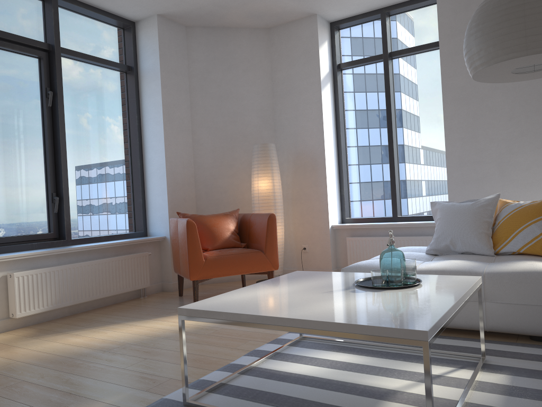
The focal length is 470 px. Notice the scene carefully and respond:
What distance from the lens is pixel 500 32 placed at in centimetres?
210

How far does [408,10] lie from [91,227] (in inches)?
163

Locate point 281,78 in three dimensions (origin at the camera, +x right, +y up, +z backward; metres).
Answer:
(0.12, 1.48, -5.59)

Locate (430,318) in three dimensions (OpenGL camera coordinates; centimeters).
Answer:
(56, -40, -166)

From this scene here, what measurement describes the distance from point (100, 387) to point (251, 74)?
410 cm

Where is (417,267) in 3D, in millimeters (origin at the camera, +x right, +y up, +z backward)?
(952, -417, -3042)

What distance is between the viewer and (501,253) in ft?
10.7

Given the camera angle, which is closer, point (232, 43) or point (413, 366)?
point (413, 366)

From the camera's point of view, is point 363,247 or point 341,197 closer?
point 363,247

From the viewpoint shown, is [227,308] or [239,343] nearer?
[227,308]

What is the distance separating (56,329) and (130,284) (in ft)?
3.39

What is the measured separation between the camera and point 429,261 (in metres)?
3.37

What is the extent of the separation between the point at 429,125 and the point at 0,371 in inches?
177

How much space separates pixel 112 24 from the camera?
512cm

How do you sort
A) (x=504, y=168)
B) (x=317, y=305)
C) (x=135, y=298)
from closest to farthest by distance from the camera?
(x=317, y=305)
(x=504, y=168)
(x=135, y=298)

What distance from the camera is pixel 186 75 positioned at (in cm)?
541

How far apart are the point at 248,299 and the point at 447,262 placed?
155 centimetres

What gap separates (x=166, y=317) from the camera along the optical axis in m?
3.86

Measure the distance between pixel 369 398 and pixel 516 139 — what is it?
126 inches

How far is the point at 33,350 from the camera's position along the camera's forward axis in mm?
3140

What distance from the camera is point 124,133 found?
205 inches

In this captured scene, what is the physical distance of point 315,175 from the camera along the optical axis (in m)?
5.38

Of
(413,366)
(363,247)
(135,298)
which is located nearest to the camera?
(413,366)
